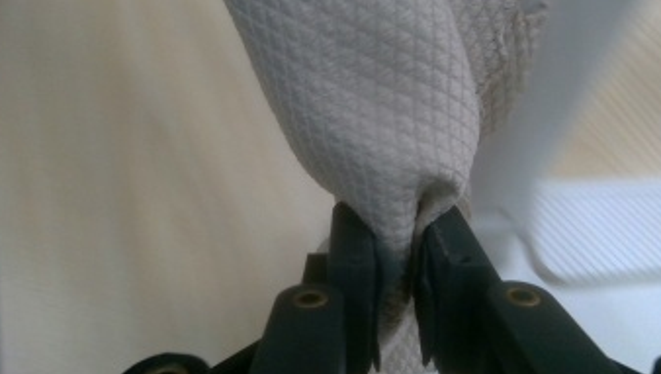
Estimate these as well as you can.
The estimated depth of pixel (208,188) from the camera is 18 cm.
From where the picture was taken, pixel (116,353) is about 14 cm away.
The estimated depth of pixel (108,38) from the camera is 21 cm.
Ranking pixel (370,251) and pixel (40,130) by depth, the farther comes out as pixel (40,130).
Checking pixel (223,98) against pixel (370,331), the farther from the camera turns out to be pixel (223,98).
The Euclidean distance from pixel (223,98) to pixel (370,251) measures 14 cm.
